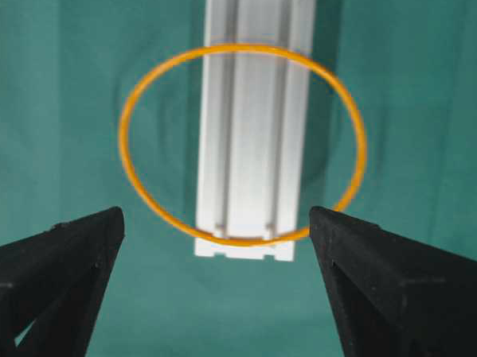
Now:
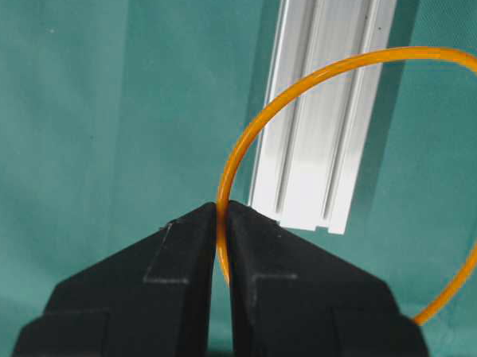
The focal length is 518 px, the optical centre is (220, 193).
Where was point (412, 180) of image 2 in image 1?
[358, 203]
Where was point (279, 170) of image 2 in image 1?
[219, 202]
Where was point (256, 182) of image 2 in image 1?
[199, 215]
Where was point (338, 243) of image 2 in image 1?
[293, 273]
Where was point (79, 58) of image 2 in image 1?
[16, 106]
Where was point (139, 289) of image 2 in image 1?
on the gripper
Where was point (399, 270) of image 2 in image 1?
hidden
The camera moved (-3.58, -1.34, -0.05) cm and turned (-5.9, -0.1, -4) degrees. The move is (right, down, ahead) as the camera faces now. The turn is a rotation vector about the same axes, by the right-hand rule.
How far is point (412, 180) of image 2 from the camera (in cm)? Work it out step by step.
Match in image 1: (358, 203)
Lens distortion: small
Without the rotation = (358, 203) rotated by (5.9, 0.1, 4) degrees = (360, 159)
Disparity in x = 360 - 412 = -52 px
Pixels from centre = 360 - 220 = 140 px
Depth = (focal length * move right - pixels from centre * move ahead) / disparity = (518 * (-3.58) - 140 * (-0.05)) / (-52) = (-1854.44 - (-7)) / (-52) = -1847.44 / (-52) = 35.5 cm
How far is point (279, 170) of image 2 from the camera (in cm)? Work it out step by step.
Match in image 1: (219, 202)
Lens distortion: small
Without the rotation = (219, 202) rotated by (5.9, 0.1, 4) degrees = (221, 149)
Disparity in x = 221 - 279 = -58 px
Pixels from centre = 221 - 220 = 1 px
Depth = (focal length * move right - pixels from centre * move ahead) / disparity = (518 * (-3.58) - 1 * (-0.05)) / (-58) = (-1854.44 - (-0.05)) / (-58) = -1854.39 / (-58) = 32.0 cm
